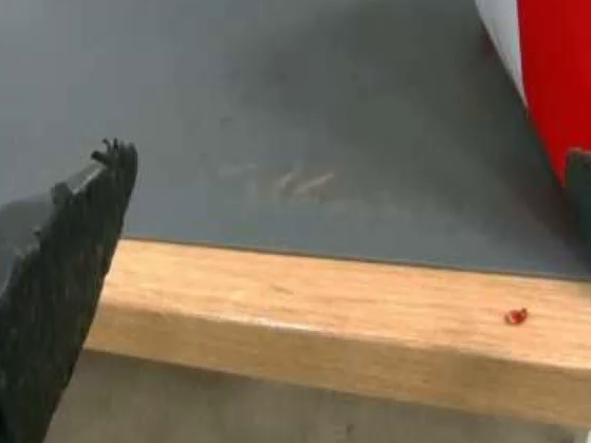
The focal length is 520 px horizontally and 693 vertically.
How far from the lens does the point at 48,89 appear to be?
387 mm

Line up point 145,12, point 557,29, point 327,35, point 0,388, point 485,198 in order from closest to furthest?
point 0,388 → point 557,29 → point 485,198 → point 327,35 → point 145,12

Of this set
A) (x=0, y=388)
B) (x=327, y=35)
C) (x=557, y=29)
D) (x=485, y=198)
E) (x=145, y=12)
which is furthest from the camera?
(x=145, y=12)

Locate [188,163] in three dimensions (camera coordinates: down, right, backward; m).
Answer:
(-0.026, -0.062, -0.300)

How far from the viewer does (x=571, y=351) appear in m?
0.194

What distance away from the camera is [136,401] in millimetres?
1267

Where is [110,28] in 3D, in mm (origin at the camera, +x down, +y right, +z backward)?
(-136, -173, -475)

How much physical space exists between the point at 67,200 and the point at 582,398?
189mm

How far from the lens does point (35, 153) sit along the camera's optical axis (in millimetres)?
322

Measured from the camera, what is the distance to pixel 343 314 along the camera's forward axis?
217mm

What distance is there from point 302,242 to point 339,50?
18.7 cm

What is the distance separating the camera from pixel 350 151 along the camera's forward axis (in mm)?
295

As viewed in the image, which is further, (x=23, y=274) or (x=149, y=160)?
(x=149, y=160)

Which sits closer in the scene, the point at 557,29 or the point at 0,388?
the point at 0,388

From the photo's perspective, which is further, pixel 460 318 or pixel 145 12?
pixel 145 12

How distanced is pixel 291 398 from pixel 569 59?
1.096 m

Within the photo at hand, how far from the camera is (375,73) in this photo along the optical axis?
360 mm

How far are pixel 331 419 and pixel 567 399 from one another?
3.357ft

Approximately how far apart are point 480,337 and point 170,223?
15.2 centimetres

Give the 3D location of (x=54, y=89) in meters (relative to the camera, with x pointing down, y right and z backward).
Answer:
(-0.075, -0.181, -0.387)

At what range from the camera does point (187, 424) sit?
1214 mm

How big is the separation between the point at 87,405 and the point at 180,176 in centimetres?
112.4

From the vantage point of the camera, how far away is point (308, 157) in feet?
0.961
